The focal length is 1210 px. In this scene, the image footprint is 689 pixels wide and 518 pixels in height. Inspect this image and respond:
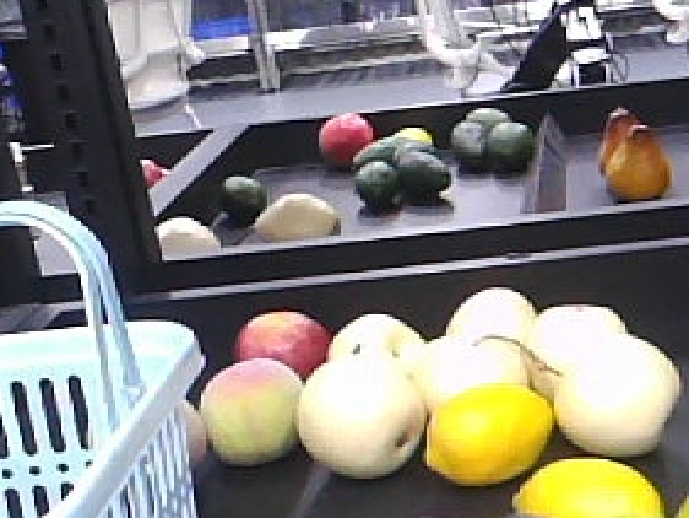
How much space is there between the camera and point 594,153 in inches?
64.95

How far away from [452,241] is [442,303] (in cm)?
10.8

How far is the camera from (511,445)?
2.498 feet

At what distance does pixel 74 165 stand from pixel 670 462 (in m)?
0.573

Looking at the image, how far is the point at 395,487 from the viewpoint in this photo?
31.55 inches

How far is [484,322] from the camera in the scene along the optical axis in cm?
89.5

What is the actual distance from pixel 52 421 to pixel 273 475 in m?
0.175

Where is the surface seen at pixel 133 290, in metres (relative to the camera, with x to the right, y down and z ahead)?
(-0.186, 0.029, 1.107)

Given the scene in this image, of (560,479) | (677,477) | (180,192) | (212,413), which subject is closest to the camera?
(560,479)

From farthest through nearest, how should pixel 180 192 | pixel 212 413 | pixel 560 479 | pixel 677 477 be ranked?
pixel 180 192 > pixel 212 413 > pixel 677 477 > pixel 560 479

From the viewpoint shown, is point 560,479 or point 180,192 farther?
point 180,192

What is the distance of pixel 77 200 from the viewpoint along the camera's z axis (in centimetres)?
107.7

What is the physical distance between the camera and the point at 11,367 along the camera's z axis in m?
0.723

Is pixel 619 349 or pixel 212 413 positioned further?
pixel 212 413

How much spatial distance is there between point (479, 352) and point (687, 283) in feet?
0.856

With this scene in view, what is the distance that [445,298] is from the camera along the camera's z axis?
1.029 m

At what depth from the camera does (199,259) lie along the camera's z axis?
3.813ft

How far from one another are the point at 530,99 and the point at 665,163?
0.449m

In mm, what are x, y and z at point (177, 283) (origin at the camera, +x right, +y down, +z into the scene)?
(-156, 24, 1164)

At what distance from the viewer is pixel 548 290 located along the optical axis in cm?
101.6

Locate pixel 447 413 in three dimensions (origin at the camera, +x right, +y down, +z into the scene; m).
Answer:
(0.066, 0.100, 0.777)

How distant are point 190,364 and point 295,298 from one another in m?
0.384

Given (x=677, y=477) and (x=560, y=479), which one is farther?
(x=677, y=477)
